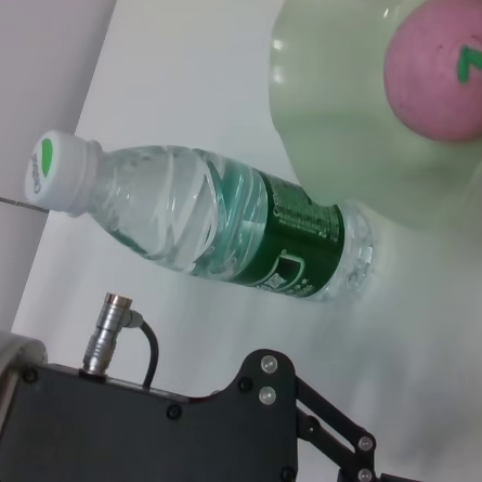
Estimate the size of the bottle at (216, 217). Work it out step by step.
Actual span ≈ 18.1 cm
Edge pixels: (27, 170), (372, 256)
Span in the image = √((372 − 27)² + (256 − 170)²) = 356 px
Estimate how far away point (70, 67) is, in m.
0.747
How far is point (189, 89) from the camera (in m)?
0.568
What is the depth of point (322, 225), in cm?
33.3
